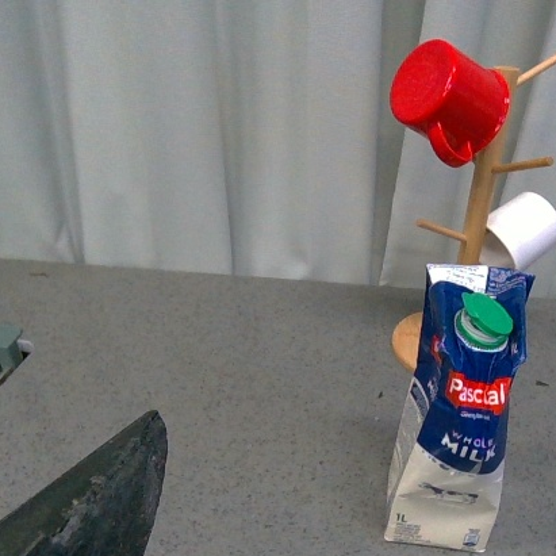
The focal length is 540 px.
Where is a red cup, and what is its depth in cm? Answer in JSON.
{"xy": [448, 98], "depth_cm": 39.6}
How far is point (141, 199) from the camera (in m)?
0.677
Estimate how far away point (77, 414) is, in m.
0.490
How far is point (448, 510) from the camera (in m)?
0.366
